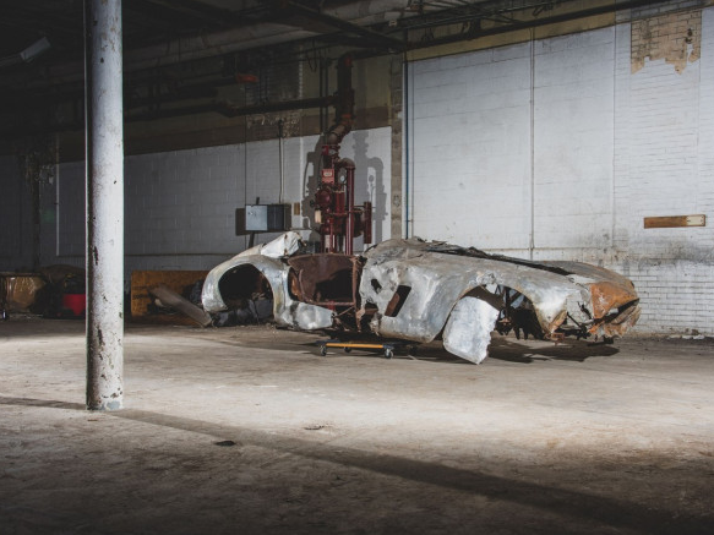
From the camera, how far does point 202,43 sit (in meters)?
12.2

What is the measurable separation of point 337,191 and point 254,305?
2.41 metres

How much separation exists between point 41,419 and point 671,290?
8.18 meters

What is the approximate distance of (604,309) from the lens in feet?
20.4

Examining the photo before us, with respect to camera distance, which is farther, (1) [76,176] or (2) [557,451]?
(1) [76,176]

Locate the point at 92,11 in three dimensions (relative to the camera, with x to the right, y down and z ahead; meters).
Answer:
(-1.72, -1.66, 4.38)

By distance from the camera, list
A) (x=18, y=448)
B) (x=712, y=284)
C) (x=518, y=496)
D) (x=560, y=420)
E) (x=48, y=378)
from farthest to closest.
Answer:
(x=712, y=284)
(x=48, y=378)
(x=560, y=420)
(x=18, y=448)
(x=518, y=496)

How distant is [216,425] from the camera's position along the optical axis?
4.05 metres

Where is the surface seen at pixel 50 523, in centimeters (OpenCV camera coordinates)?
(-111, 93, 245)

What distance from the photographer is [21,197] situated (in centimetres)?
1668

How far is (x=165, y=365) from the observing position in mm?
6665

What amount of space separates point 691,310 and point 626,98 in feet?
10.3

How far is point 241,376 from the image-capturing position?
5.99 m

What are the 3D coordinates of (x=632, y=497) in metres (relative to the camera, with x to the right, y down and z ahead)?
(1.13, 0.94, 2.76)

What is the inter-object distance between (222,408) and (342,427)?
1.01 m

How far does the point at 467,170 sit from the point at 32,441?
8.54 metres

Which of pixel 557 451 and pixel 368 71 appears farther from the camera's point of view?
pixel 368 71

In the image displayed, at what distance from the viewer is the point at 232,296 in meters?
10.4

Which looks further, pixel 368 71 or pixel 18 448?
pixel 368 71

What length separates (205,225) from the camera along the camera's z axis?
552 inches

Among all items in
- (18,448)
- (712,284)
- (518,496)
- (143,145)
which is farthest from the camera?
(143,145)

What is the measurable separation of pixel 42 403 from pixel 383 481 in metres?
2.90

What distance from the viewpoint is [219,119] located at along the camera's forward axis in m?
13.8
